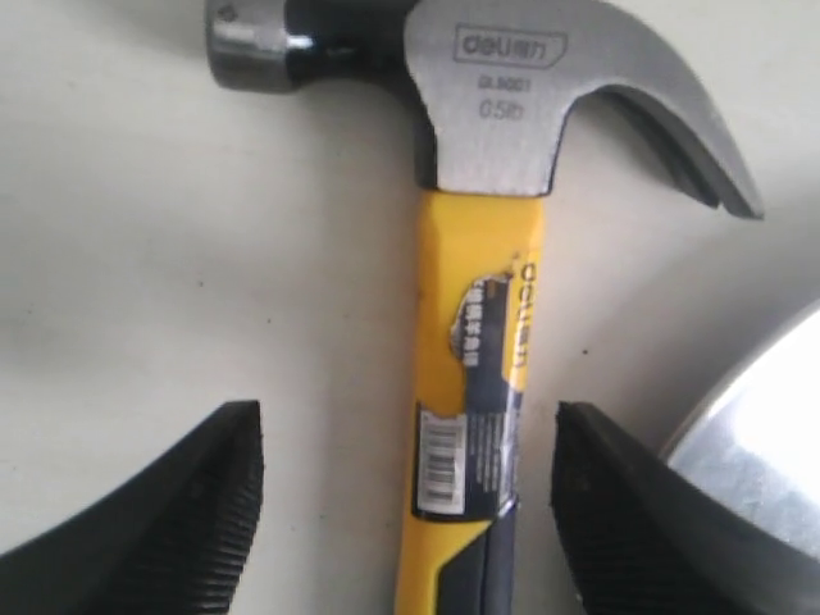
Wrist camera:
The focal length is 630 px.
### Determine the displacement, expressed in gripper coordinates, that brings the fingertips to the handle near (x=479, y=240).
1.2 centimeters right; 3.6 centimeters up; 1.5 centimeters forward

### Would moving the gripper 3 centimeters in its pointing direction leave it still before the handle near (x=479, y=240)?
no

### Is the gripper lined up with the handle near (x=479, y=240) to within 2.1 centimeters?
no

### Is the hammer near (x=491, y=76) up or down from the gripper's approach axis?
up

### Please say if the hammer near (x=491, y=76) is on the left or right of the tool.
right

